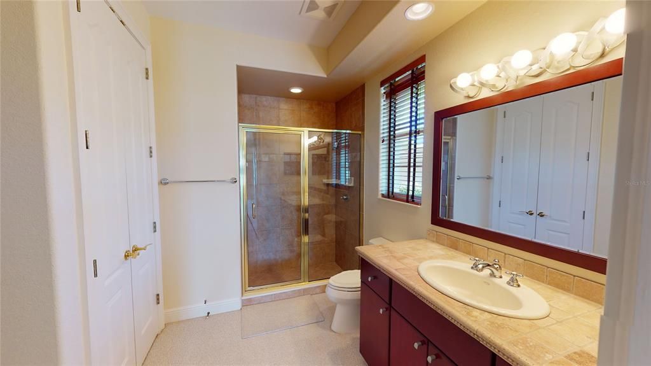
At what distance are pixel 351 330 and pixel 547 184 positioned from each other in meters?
1.74

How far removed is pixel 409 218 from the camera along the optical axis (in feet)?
7.07

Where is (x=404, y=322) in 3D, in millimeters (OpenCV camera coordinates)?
(410, 722, 1293)

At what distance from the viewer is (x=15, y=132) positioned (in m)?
0.89

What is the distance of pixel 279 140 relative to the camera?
2.80 m

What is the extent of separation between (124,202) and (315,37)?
205cm

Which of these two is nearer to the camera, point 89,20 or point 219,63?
point 89,20

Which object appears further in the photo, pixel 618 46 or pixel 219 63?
pixel 219 63

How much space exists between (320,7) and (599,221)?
2097mm

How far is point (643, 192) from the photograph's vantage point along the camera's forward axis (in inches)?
10.0

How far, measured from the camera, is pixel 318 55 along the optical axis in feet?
8.36

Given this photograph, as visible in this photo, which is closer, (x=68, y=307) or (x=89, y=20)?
(x=68, y=307)

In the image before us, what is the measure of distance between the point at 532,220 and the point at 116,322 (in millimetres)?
2311

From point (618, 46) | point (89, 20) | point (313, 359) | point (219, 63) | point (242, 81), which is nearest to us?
point (618, 46)

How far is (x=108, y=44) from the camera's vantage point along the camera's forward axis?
1389 mm

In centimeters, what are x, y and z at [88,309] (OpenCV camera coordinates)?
(-107, 57, 112)

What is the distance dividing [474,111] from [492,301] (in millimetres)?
1093

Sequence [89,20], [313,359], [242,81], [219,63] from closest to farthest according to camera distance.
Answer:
[89,20]
[313,359]
[219,63]
[242,81]

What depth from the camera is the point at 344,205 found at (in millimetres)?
3184

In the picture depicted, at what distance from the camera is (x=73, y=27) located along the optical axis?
1.07 m

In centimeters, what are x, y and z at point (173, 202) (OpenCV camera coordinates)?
(-131, 17, 214)

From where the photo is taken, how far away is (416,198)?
2.10m

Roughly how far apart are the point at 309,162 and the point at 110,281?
6.54ft
